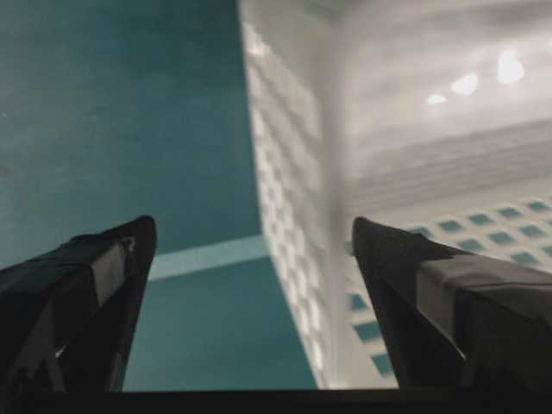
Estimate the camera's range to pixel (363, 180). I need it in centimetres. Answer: 26.3
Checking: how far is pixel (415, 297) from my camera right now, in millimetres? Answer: 118
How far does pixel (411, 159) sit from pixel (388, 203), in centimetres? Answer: 2.4
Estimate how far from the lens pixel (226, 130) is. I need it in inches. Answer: 9.5
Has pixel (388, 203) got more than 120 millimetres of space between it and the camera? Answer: Yes
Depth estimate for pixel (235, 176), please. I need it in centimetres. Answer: 25.4
